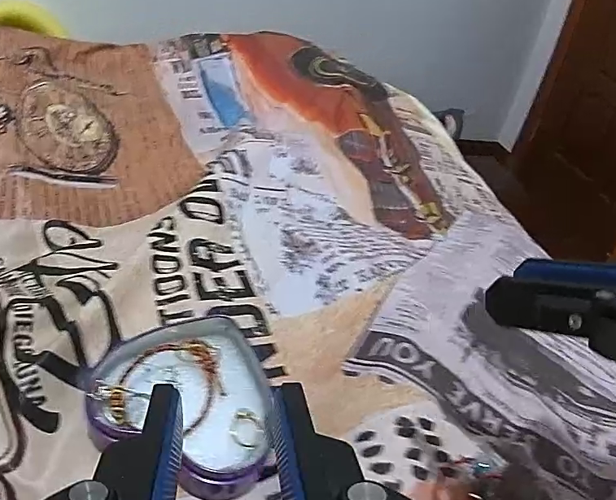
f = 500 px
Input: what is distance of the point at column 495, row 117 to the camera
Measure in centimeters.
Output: ~216.2 centimeters
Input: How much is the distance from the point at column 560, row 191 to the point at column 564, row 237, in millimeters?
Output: ~204 millimeters
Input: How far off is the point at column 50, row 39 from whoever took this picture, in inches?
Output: ~22.9 inches
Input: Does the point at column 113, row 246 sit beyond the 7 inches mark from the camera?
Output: yes
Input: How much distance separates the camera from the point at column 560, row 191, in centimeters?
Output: ~195.8 centimeters
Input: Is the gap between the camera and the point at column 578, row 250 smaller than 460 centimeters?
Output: yes
